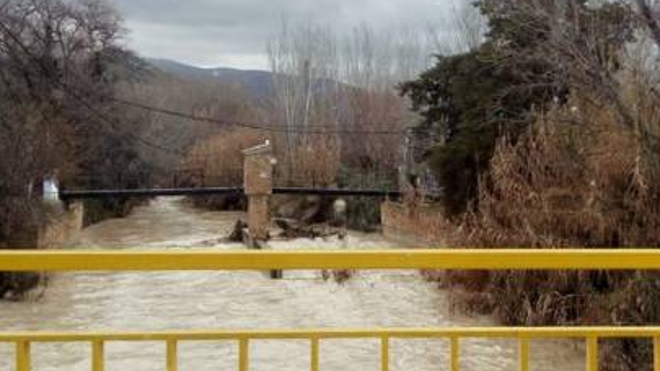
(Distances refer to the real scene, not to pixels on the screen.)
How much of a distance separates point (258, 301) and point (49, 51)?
16123 millimetres

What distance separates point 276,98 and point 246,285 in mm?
14864

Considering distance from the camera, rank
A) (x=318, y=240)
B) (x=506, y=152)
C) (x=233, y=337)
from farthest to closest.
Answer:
(x=318, y=240), (x=506, y=152), (x=233, y=337)

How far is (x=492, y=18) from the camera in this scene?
523 inches

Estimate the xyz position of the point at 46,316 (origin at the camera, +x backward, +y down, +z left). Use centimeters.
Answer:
(-1347, 199, 426)

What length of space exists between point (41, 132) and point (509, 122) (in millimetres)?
10976

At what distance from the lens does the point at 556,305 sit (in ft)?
34.3

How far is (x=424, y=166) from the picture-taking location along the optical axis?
1791 cm

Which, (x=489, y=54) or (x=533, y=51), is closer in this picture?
(x=533, y=51)

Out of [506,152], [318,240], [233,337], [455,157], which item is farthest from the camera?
[318,240]

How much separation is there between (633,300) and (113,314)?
322 inches

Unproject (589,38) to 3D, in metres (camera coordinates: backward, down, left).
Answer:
(-9.99, -1.79, -3.14)

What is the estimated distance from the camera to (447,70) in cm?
1712

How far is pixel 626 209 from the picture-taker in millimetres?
9910

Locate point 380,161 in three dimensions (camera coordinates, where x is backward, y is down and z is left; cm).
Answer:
(-2164, -61, -131)

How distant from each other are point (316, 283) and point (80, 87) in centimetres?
1393

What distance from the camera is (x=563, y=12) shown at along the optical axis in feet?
34.1

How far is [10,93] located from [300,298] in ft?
37.6

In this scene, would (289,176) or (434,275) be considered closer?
(434,275)

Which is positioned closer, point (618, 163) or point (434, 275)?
point (618, 163)

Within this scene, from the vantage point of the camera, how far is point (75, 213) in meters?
18.6

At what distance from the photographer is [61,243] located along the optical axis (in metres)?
17.1

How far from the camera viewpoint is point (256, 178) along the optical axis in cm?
1855
